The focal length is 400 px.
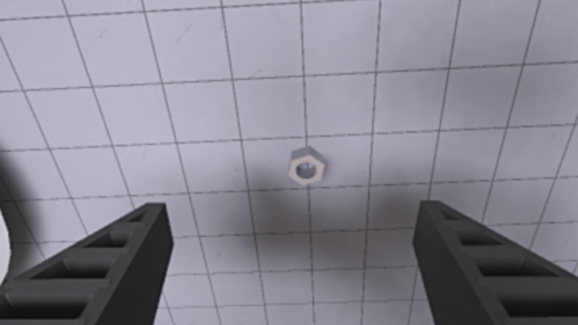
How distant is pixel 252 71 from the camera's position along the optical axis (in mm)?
138

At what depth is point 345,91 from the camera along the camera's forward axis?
143 mm

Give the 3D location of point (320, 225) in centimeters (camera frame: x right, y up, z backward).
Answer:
(1.4, -2.8, -18.1)

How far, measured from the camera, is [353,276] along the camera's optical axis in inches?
7.91

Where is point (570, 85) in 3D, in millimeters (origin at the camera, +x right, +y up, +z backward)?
(101, 27, -141)

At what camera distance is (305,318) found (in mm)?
221

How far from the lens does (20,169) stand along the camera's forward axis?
0.164m

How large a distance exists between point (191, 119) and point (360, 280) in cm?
11.6

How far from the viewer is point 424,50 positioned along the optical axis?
5.26 inches

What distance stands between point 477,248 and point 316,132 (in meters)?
0.079

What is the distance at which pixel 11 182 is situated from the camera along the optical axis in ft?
0.550

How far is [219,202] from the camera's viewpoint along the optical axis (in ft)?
0.569
